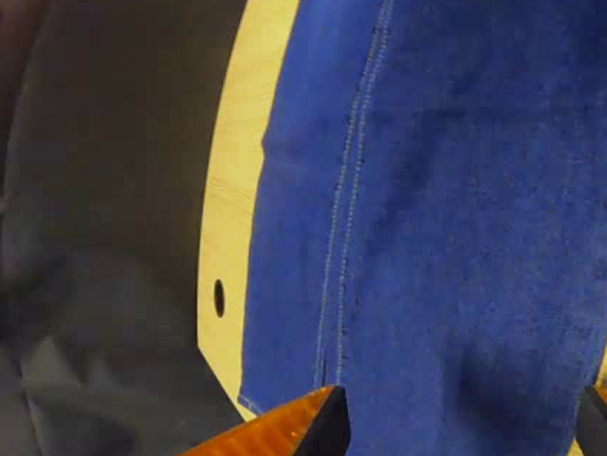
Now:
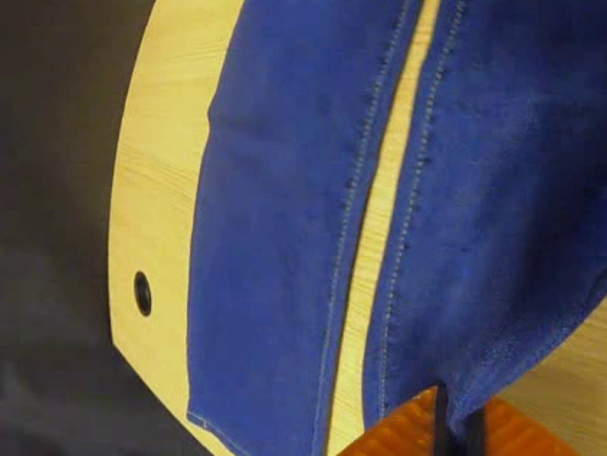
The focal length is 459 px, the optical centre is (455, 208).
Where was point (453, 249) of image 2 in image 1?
[441, 222]
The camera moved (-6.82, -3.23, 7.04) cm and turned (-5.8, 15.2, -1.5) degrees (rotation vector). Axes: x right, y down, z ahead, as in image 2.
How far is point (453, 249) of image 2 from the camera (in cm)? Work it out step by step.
Same point in image 1: (441, 222)
Lens distortion: too large to triangulate
Estimated depth ~ 15.5 cm
